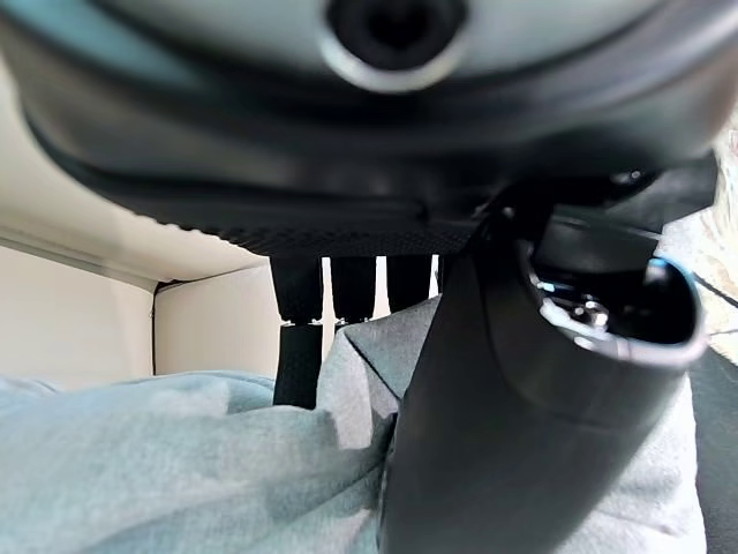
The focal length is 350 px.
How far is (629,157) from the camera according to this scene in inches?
2.21

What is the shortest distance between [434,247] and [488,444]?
4.4cm

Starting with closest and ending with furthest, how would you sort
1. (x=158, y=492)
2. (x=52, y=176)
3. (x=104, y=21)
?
(x=104, y=21) → (x=158, y=492) → (x=52, y=176)

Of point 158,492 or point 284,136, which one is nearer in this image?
point 284,136

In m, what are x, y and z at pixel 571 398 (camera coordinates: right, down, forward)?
(0.033, 0.019, 0.062)

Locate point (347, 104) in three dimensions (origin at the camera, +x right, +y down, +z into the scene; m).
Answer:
(-0.004, -0.022, 0.041)

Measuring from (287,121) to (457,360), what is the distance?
5.8 centimetres

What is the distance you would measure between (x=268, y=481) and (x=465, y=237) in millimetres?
79

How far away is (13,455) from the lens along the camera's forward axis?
0.092 m

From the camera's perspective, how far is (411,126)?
4.1 cm

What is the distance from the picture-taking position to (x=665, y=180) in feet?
0.192

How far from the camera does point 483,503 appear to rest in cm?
8.4

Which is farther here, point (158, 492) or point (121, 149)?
point (158, 492)

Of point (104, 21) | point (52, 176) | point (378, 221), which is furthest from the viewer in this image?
point (52, 176)

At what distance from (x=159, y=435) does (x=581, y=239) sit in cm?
11.0

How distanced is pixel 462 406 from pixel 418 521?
0.041 m

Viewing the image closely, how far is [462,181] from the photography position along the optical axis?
6.5cm

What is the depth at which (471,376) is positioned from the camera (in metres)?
0.074

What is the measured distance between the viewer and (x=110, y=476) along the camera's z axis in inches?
3.40

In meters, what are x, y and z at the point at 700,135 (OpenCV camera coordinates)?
(0.048, -0.024, 0.053)

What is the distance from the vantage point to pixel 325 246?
7.6 cm

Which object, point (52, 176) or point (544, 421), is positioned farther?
point (52, 176)

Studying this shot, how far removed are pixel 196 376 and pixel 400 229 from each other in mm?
82
